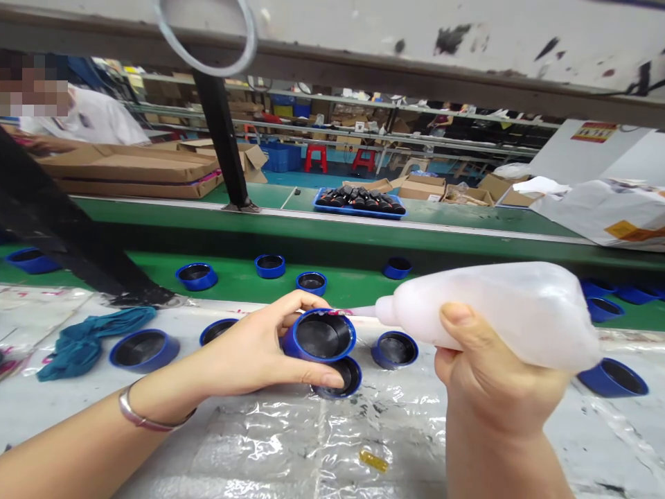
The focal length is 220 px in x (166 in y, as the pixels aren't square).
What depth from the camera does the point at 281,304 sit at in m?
0.200

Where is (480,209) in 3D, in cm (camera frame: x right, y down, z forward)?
(65.5, -23.7, 95.3)

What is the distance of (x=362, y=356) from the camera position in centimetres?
32.3

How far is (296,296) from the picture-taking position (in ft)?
0.677

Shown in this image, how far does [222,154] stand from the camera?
21.73 inches

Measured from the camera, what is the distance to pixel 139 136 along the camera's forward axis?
1.050 m

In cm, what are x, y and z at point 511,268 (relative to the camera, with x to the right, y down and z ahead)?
(9.1, 1.3, 10.8)

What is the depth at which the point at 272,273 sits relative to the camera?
45.5 centimetres

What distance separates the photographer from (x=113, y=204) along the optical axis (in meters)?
0.684

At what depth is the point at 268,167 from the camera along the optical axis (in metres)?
3.336

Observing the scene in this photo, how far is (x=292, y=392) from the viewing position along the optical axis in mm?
276

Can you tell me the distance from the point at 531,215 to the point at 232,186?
1201 millimetres

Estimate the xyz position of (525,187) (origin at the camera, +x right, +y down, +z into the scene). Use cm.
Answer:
(91.7, -39.0, 101.6)
